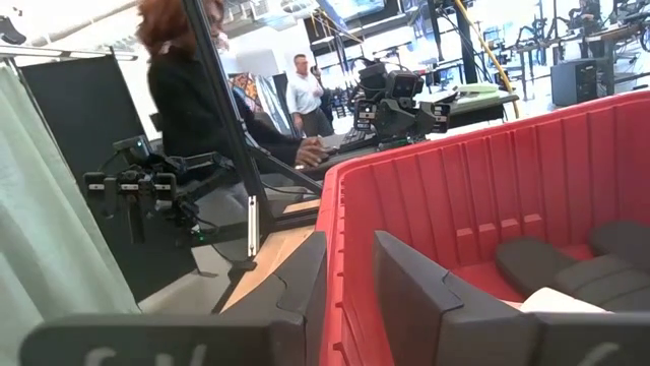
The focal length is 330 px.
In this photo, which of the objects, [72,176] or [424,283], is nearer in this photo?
[424,283]

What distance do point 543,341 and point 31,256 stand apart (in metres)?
2.243

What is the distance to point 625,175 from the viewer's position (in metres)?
0.425

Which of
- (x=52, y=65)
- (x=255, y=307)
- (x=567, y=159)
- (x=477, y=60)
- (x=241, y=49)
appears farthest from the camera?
(x=241, y=49)

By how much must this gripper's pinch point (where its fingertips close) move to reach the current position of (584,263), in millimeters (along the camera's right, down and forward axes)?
(268, 65, 236)

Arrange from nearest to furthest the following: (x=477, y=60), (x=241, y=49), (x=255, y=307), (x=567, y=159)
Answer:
(x=255, y=307) → (x=567, y=159) → (x=477, y=60) → (x=241, y=49)

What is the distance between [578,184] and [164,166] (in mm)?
832

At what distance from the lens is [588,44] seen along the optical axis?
4084 millimetres

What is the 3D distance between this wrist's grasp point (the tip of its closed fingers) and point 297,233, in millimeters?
708

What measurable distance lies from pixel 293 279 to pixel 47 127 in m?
2.578

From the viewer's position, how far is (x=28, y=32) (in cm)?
428.0

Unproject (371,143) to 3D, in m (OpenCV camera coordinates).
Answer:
(0.171, -0.145, 1.154)

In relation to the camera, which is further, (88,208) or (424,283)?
(88,208)

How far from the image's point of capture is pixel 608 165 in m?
0.425

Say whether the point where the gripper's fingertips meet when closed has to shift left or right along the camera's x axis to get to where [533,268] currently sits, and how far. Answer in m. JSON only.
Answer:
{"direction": "right", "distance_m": 0.246}

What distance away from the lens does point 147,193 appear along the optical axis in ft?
2.518

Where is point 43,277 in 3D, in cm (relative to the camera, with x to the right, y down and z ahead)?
(-144.9, 47.6, 168.3)

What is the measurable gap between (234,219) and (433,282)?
91.9 cm

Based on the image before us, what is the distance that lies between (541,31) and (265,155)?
5.166 m

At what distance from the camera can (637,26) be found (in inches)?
146.03

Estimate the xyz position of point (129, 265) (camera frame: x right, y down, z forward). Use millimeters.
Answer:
(-1353, 566, 2284)

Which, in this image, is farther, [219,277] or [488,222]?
[219,277]

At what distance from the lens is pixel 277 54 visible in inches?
202.37

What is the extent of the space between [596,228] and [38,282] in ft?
7.309

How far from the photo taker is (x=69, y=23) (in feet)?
14.790

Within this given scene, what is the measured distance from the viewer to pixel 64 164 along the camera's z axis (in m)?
2.014

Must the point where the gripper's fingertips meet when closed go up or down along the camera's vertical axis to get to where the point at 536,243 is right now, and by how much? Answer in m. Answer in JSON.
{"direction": "down", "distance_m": 0.060}
